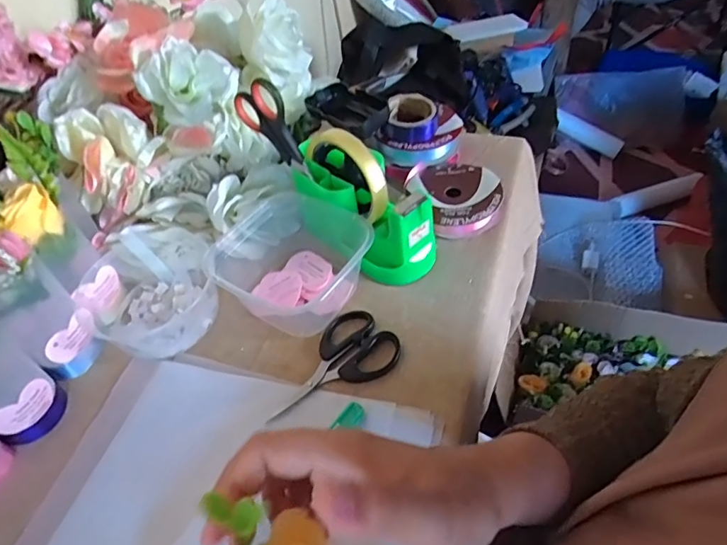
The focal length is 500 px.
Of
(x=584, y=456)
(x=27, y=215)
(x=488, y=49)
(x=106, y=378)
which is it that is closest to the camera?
(x=584, y=456)

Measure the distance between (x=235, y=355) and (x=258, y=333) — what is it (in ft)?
0.09

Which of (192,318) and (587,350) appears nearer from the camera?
(192,318)

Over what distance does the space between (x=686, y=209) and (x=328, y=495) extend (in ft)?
4.43

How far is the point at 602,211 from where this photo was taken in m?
1.20

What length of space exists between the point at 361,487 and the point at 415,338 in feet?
0.78

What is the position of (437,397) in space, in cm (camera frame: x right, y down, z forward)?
(5.4, 9.2, 37.0)

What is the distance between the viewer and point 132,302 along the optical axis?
455mm

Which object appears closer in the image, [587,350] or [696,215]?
[587,350]

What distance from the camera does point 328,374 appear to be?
1.286ft

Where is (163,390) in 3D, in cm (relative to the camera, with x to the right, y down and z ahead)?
(-15.9, 9.4, 40.1)

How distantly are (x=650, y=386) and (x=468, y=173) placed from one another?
266mm

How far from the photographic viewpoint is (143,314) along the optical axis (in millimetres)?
449

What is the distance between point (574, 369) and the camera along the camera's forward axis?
2.749 feet

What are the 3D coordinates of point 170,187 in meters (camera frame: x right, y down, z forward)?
(-0.191, -0.085, 0.497)

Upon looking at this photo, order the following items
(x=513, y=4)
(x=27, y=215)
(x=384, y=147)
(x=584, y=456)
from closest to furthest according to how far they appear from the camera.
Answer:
(x=584, y=456)
(x=27, y=215)
(x=384, y=147)
(x=513, y=4)

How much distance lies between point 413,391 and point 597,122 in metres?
1.36

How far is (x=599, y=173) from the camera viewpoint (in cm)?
143.4

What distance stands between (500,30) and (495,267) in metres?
0.90

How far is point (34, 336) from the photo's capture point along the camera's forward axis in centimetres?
39.2

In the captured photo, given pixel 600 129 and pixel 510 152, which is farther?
pixel 600 129

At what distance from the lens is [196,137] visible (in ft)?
1.54

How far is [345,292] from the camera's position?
44.6 cm
